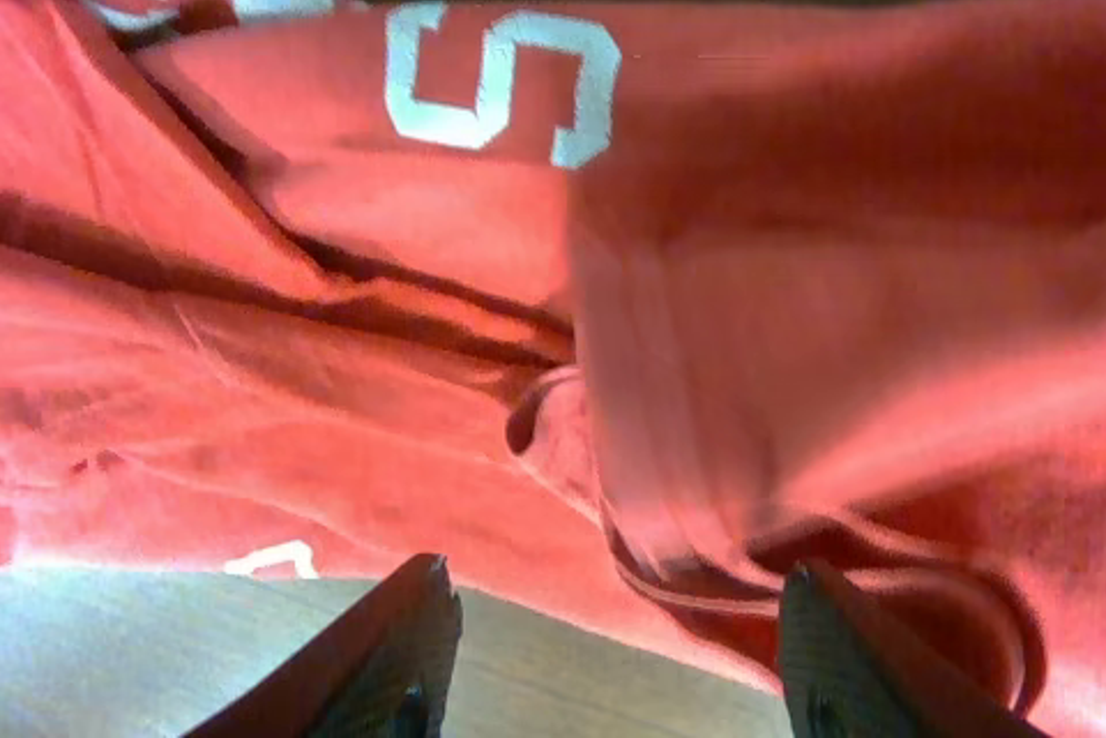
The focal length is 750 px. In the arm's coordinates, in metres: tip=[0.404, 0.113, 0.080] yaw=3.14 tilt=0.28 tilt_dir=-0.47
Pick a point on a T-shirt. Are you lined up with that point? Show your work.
T-shirt: pixel (563, 291)
Where the gripper would land: (685, 424)
Offset right in the picture: about -0.032 m
Offset up in the picture: about 0.019 m
Picture right, in the arm's axes = (cos(yaw), sin(yaw)) = (cos(3.14), sin(3.14)) = (-1.000, 0.002)
Picture up, in the arm's axes = (-sin(yaw), cos(yaw)) = (-0.002, -1.000)
Move = offset right * picture right + offset up * picture up = -0.032 * (-1.000, 0.002) + 0.019 * (-0.002, -1.000) = (0.032, -0.019) m
Goal = tip + move = (0.404, 0.113) + (0.032, -0.019) = (0.436, 0.094) m
Length of the move = sqrt(0.032^2 + (-0.019)^2) = 0.037 m
Lined up (within 0.02 m)? 0.037 >= 0.02, so no
